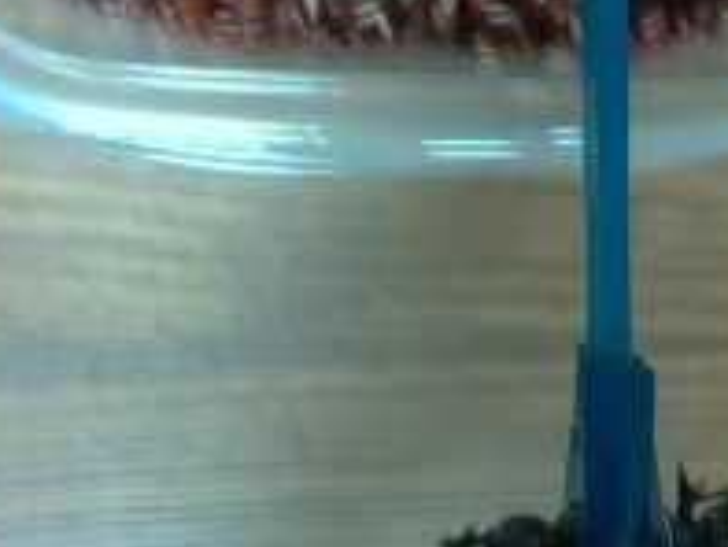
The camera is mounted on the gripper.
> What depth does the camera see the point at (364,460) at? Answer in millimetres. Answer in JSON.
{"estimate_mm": 264}
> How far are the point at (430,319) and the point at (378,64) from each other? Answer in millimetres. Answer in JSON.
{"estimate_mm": 76}
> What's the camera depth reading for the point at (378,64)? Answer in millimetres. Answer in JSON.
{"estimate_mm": 192}
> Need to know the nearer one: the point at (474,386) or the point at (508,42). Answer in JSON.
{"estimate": "point at (508,42)"}
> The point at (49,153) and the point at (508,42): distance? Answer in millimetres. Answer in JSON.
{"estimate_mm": 101}
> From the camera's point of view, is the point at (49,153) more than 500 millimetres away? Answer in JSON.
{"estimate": false}
